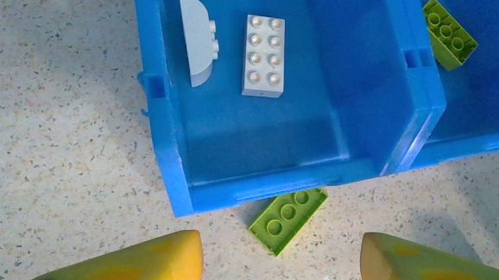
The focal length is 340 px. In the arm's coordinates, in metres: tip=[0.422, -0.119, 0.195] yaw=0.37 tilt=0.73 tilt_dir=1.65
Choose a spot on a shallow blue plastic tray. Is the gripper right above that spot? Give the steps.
Shallow blue plastic tray: at (164, 136)
Going straight down, the gripper lands at: (225, 219)
Error right in the image ≈ -0.039 m
Error up in the image ≈ 0.042 m
Image right, in the arm's axes = (cos(yaw), sin(yaw)) = (cos(0.37), sin(0.37)) = (0.932, 0.362)
Image up, in the arm's axes = (-sin(yaw), cos(yaw)) = (-0.362, 0.932)
Move = error right × image right + error up × image up = -0.039 × (0.932, 0.362) + 0.042 × (-0.362, 0.932) = (-0.052, 0.025) m
Goal = tip + move = (0.422, -0.119) + (-0.052, 0.025) = (0.370, -0.094) m
Distance to move = √((-0.052)² + 0.025²) = 0.058 m
Lined up (within 0.02 m)? 0.058 ≥ 0.02, so no
